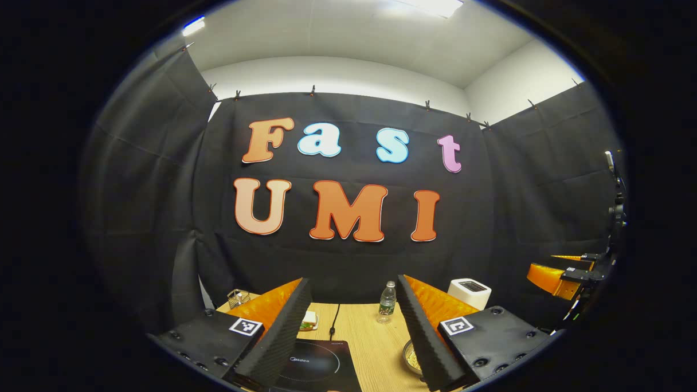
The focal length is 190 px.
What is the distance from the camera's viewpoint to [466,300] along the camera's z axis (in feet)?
1.640

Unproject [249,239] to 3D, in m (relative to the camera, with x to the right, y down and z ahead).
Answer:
(-0.525, 0.260, 0.840)

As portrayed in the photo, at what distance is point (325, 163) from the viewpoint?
919 mm

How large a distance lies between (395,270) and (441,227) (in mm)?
363

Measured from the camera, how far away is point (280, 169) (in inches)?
35.55

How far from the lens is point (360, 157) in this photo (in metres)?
0.933

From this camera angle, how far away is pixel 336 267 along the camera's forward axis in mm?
850

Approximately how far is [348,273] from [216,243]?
0.766 m

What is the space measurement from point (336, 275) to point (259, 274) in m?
0.423

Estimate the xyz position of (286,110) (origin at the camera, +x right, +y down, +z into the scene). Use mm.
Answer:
(-373, -580, 946)

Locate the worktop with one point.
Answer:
(380, 346)

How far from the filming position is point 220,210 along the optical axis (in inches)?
33.71

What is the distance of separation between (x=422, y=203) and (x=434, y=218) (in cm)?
12.0

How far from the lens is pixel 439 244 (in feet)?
2.915

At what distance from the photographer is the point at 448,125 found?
3.193 feet
